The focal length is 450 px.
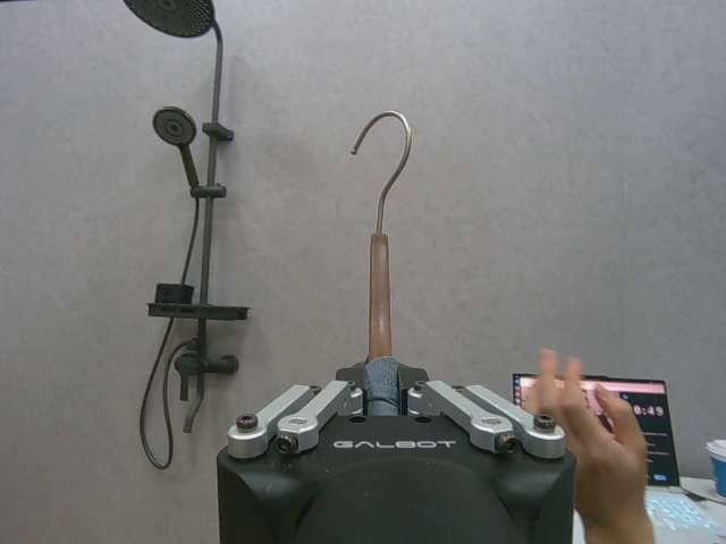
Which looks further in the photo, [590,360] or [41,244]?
[41,244]

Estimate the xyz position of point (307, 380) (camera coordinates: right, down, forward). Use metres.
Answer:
(-0.152, 0.313, 1.319)

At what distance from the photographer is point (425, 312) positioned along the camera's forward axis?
4.162 ft

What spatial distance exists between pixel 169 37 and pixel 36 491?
1562 mm

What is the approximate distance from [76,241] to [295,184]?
2.575 feet

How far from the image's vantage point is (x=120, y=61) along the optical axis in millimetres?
1496

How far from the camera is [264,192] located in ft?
4.509

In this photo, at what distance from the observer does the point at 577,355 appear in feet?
3.896

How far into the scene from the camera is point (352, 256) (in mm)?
1315

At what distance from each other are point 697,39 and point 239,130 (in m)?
1.305

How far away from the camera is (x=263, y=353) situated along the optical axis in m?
1.345

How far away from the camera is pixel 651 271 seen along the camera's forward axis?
117.2cm

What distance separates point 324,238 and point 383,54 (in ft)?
1.906

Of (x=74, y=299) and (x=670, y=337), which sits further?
(x=74, y=299)

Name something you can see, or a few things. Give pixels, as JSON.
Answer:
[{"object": "metal hook", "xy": [408, 143]}, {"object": "light wooden hanger", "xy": [378, 290]}]

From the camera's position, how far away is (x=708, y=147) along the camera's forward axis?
3.821ft

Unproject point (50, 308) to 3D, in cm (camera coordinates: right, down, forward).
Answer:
(-104.2, 11.5, 148.8)
